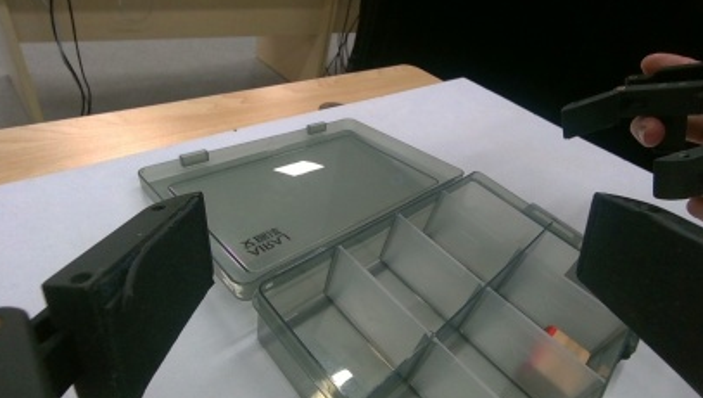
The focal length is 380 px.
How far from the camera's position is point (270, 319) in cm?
15.8

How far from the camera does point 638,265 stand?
3.06 inches

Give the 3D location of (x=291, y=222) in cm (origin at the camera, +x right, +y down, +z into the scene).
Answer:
(-4.1, 1.6, 25.6)

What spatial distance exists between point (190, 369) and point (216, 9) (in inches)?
59.15

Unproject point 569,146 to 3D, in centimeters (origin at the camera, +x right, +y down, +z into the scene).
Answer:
(27.3, -6.6, 46.6)

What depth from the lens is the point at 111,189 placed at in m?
0.247

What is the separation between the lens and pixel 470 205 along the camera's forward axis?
25.5 cm

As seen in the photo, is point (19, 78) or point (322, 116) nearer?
point (322, 116)

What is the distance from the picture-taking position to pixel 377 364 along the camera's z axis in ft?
0.632

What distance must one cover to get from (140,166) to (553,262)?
0.296 m

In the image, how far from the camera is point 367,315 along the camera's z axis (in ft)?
0.631

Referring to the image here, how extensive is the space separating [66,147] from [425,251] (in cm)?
29.3

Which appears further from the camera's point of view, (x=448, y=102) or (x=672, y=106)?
(x=448, y=102)

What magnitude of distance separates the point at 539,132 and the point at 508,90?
65.1 centimetres

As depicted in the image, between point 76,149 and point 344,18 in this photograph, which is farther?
point 344,18

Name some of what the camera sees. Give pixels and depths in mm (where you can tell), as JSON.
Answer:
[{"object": "lid", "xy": [299, 194], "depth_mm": 282}, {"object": "tray", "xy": [289, 324]}]

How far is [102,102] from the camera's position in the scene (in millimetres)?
1534

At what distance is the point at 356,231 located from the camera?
20.3cm
